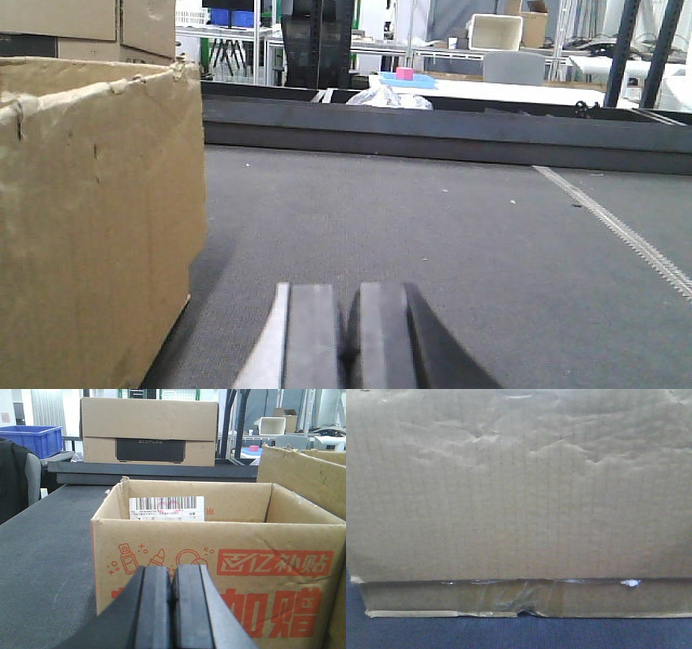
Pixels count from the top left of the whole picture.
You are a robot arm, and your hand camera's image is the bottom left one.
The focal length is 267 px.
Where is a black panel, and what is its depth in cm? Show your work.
Pixel: (150, 451)
Opposite edges: (115, 449), (184, 451)
Apparent size = sqrt((184 - 115)^2 + (451 - 449)^2) = 69 px
Actual size ≈ 24.0 cm
Distance = focal length * actual size / apparent size = 267 * 24.0 / 69 = 92.9 cm
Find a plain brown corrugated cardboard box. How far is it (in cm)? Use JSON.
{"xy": [302, 476], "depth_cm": 33.2}
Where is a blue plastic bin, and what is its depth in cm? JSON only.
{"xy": [32, 437], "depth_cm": 143.8}
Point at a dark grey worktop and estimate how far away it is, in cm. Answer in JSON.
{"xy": [49, 552], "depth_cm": 48.9}
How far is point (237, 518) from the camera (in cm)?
39.9
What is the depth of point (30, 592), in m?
0.378
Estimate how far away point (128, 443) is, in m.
0.929
